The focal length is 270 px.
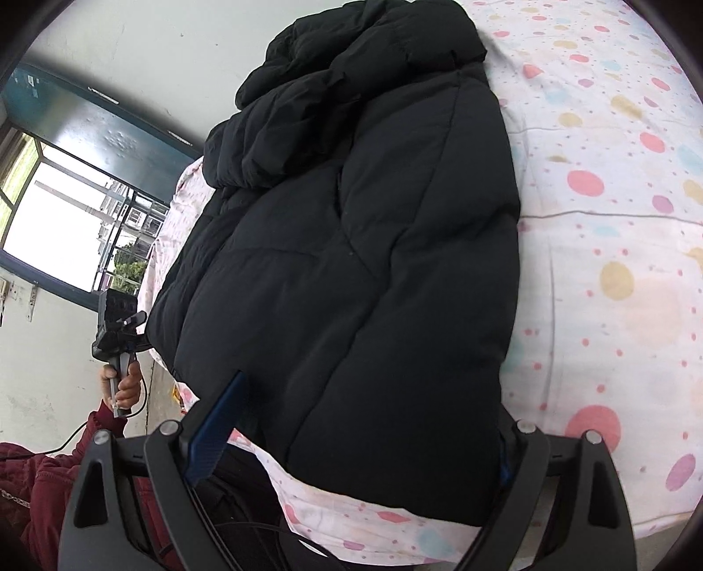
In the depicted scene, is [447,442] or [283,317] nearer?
[447,442]

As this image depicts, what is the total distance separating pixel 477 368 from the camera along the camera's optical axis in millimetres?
83

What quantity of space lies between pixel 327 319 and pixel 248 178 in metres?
0.224

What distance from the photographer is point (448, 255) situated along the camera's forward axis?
0.105 m

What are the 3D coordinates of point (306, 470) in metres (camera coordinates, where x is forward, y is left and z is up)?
(0.093, 0.017, -0.072)

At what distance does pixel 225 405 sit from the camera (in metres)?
0.088

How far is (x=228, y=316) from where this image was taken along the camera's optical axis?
0.515 ft

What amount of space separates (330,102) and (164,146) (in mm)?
1072

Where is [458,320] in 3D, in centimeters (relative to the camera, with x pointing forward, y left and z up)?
(9.1, -4.0, -0.9)

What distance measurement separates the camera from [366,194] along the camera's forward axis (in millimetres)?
144

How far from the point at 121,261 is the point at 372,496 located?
3002mm

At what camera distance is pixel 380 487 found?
79 mm

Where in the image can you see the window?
[61, 229]

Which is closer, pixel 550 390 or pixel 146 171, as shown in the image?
pixel 550 390

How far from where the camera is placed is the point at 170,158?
89.1 centimetres

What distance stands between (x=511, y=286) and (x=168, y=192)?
1696 millimetres

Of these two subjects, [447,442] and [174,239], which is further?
[174,239]

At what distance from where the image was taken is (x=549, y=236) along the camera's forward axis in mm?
114
